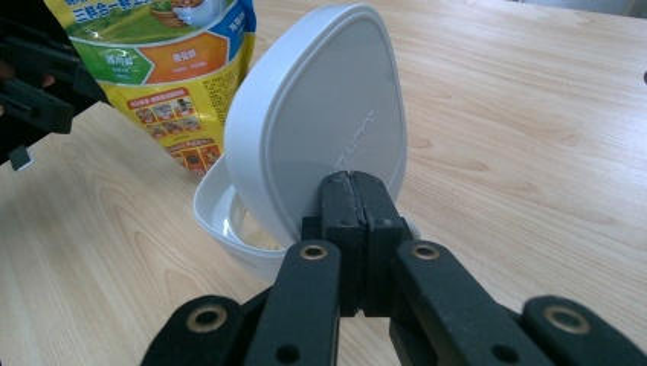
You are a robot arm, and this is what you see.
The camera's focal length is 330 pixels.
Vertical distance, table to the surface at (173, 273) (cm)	0.0
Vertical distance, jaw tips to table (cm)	12.9
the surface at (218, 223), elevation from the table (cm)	9.7
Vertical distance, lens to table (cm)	22.1
